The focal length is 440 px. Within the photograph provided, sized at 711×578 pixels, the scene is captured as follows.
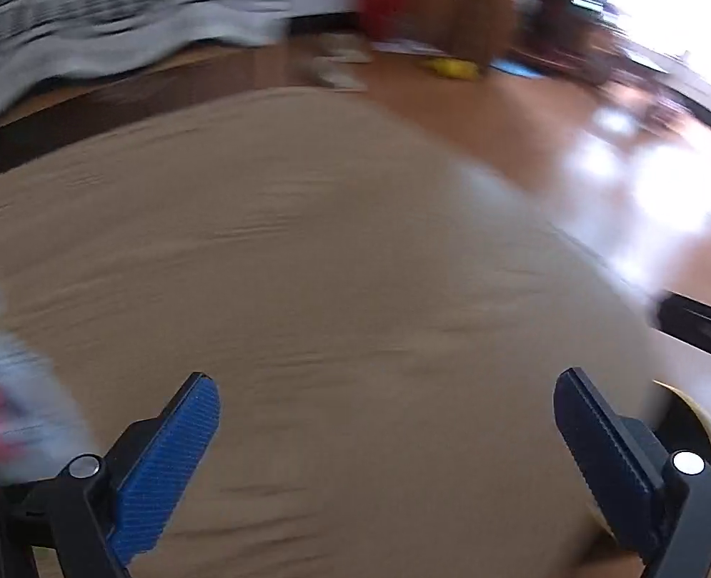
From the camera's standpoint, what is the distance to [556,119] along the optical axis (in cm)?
163.0

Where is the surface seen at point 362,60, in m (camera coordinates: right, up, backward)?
(0.021, 0.997, -1.742)

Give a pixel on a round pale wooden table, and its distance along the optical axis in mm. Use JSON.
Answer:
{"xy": [345, 255], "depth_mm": 316}

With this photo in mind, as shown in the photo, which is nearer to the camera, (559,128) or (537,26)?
(559,128)

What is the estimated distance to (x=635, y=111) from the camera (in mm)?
1833

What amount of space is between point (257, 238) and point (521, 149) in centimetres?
132.3

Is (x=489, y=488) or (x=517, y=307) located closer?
(x=489, y=488)

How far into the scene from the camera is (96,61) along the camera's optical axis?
2.577 ft

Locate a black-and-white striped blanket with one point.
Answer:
[27, 4]

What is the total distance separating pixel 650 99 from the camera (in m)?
1.772

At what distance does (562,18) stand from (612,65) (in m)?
0.445

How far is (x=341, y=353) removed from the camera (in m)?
0.262

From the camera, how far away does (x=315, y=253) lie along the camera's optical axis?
31.4cm

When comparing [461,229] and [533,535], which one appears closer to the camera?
[533,535]

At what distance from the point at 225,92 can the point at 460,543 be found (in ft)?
5.207

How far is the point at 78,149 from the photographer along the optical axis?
0.372 meters

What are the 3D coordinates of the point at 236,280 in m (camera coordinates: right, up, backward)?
(-0.081, 0.005, -0.290)

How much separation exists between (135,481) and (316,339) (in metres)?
0.198

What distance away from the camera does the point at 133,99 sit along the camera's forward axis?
137.1 cm
